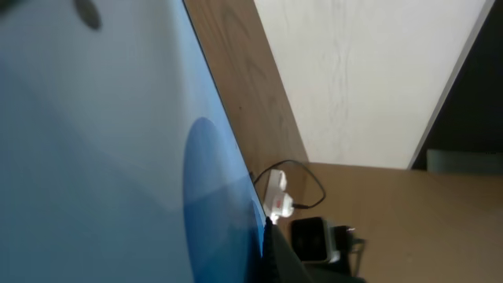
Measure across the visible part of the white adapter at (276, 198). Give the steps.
True span ~ 9.3 cm
Opposite edges: (269, 175), (281, 216)
Apparent span = sqrt((281 - 269)**2 + (216 - 175)**2) = 43 px
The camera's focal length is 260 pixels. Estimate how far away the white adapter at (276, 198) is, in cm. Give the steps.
Depth = focal length * true span / apparent span = 260 * 9.3 / 43 = 56.2 cm
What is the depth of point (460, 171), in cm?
87.3
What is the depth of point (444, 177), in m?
0.889
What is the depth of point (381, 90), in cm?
60.1
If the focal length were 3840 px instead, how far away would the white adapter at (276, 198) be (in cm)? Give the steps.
Depth = focal length * true span / apparent span = 3840 * 9.3 / 43 = 830.5 cm
